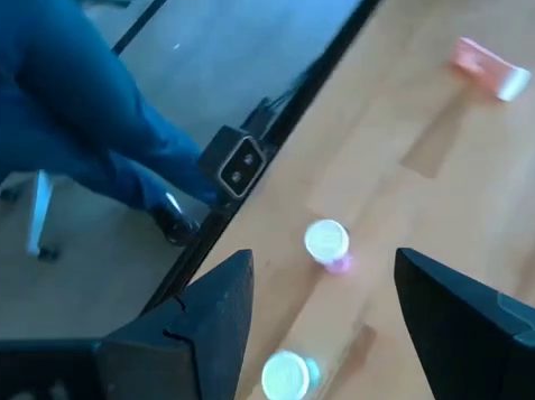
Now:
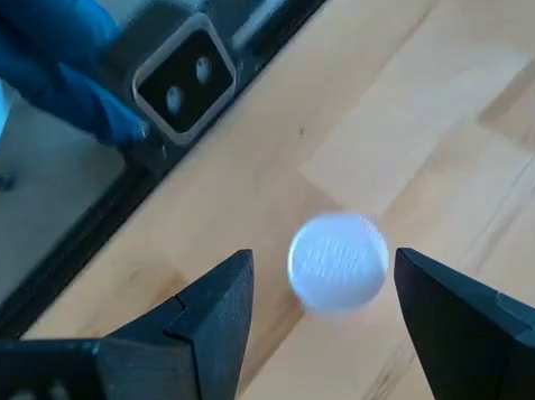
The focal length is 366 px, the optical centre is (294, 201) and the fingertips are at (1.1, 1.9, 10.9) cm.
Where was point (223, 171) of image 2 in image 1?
[264, 212]
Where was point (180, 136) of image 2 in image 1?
[239, 196]
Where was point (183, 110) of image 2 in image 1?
[240, 182]
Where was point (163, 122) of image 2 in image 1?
[231, 191]
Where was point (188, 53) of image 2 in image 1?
[242, 152]
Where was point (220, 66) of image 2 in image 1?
[256, 155]
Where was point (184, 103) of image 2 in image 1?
[241, 179]
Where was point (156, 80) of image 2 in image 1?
[227, 169]
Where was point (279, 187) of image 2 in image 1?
[296, 216]
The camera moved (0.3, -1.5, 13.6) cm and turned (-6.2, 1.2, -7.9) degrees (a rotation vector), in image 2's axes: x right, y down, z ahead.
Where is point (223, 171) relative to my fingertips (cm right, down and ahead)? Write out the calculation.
In image 1: (264, 212)
Lens distortion: small
Without the rotation = (264, 212) rotated by (6.2, -1.2, 7.9) degrees = (258, 168)
Shift in x = 258 − 223 = 35 px
Pixels from centre = 258 − 294 = -36 px
Depth = (focal length × move right − pixels from centre × move ahead) ÷ shift = (366 × 0.3 − (-36) × 13.6) ÷ 35 = (109.8 − (-489.6)) ÷ 35 = 599.4 ÷ 35 = 17.1 cm
Right of the camera = (x − centre x) × depth ÷ focal length = (223 − 294) × 17.1 ÷ 366 = -3.3 cm
Down from the camera = (y − centre y) × depth ÷ focal length = (171 − 201) × 17.1 ÷ 366 = -1.4 cm
From the fingertips = (right, down, depth) − fingertips = (-3.3, -1.4, 17.1) − (1.1, 1.9, 10.9) = (-4.4, -3.3, 6.2) cm
If I closed now, would that point be between the fingertips? no
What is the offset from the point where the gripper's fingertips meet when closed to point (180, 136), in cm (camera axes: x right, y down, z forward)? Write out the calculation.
In image 1: (239, 196)
Lens distortion: small
Without the rotation = (239, 196) rotated by (6.2, -1.2, 7.9) degrees = (235, 148)
Shift in x = 235 − 180 = 55 px
Pixels from centre = 235 − 294 = -59 px
Depth = (focal length × move right − pixels from centre × move ahead) ÷ shift = (366 × 0.3 − (-59) × 13.6) ÷ 55 = (109.8 − (-802.4)) ÷ 55 = 912.2 ÷ 55 = 16.6 cm
Right of the camera = (x − centre x) × depth ÷ focal length = (180 − 294) × 16.6 ÷ 366 = -5.2 cm
Down from the camera = (y − centre y) × depth ÷ focal length = (136 − 201) × 16.6 ÷ 366 = -2.9 cm
From the fingertips = (right, down, depth) − fingertips = (-5.2, -2.9, 16.6) − (1.1, 1.9, 10.9) = (-6.3, -4.8, 5.7) cm
If I closed now, would that point be between the fingertips? no
